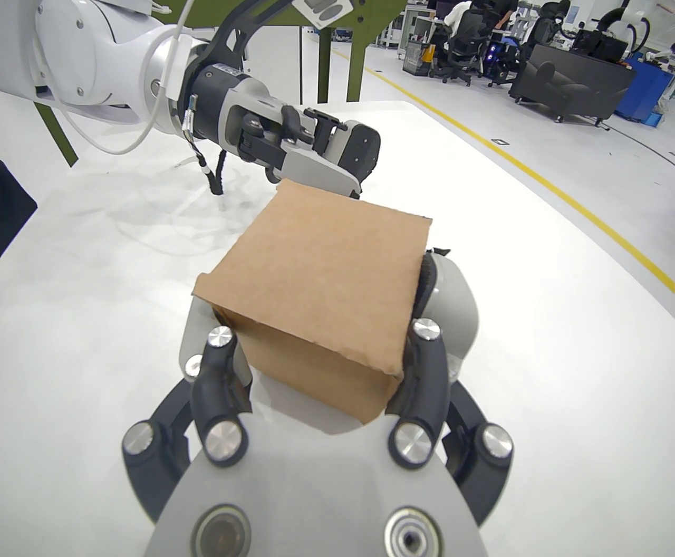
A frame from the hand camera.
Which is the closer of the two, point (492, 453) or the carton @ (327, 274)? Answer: point (492, 453)
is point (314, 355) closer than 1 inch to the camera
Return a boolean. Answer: false
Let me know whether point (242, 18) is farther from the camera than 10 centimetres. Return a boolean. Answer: true
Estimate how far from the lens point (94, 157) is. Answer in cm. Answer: The depth is 36.9 centimetres.
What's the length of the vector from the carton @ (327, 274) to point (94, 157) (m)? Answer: It's about 0.474 metres.
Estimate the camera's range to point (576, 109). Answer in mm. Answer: 2431 millimetres or so.
